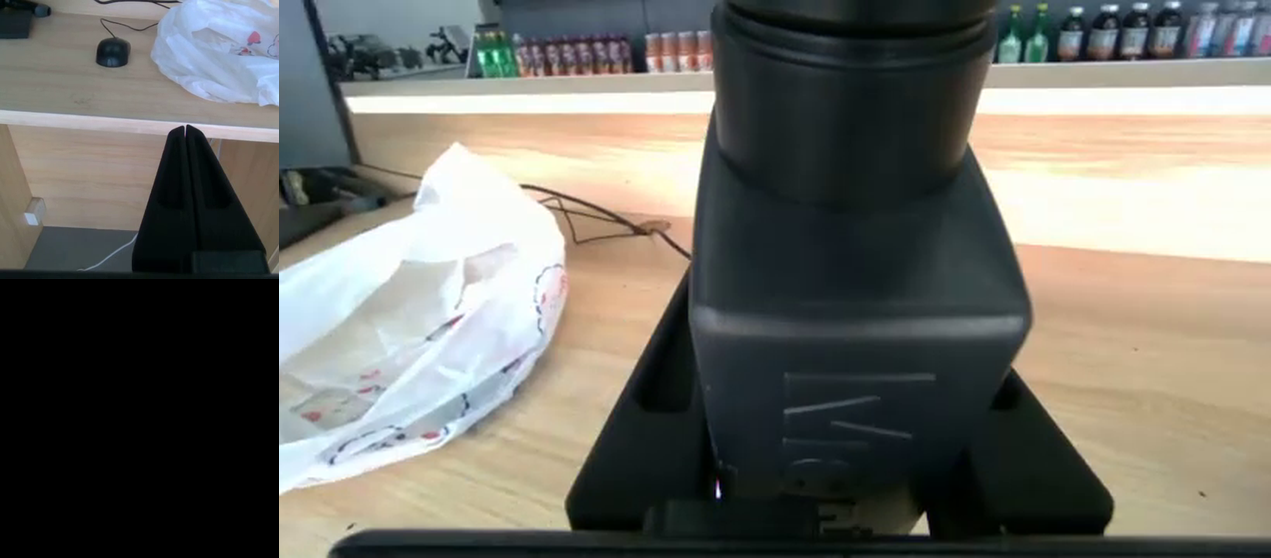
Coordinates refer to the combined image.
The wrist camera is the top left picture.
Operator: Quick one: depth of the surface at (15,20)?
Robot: 56.0 centimeters
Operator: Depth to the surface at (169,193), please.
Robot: 7.9 centimeters
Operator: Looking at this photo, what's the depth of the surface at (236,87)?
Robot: 28.6 centimeters
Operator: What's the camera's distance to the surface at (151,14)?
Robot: 65.8 centimeters
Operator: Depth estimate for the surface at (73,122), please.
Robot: 28.8 centimeters
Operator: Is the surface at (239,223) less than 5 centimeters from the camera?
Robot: no
